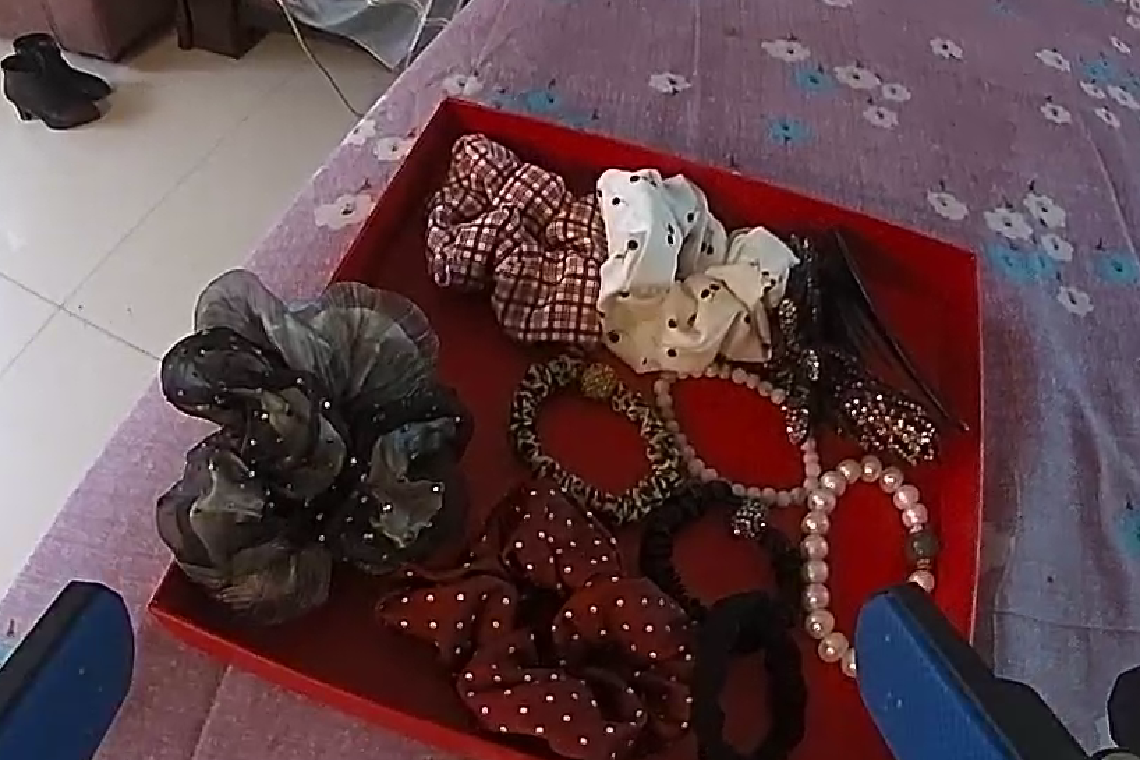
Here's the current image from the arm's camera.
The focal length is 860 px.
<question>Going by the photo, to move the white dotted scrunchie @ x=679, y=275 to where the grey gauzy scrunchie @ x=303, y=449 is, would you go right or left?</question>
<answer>Left.</answer>
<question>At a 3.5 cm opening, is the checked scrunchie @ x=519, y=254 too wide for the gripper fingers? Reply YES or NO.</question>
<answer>YES.</answer>
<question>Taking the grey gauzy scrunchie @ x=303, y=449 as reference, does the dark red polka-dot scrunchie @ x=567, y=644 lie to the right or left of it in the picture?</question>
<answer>Right.</answer>
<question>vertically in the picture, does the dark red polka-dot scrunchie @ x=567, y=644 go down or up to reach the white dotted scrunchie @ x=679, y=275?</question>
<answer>Up.</answer>
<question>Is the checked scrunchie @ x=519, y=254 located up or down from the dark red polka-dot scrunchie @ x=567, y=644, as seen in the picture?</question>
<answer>Up.</answer>
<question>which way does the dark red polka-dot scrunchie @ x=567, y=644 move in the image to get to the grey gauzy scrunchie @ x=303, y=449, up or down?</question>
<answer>Up.</answer>
